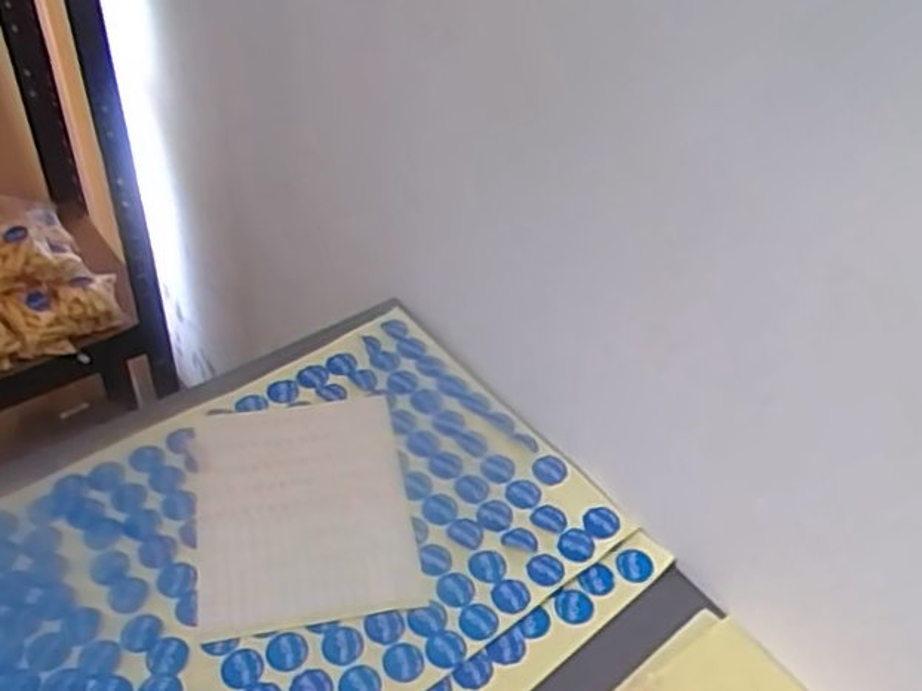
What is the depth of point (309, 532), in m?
0.707
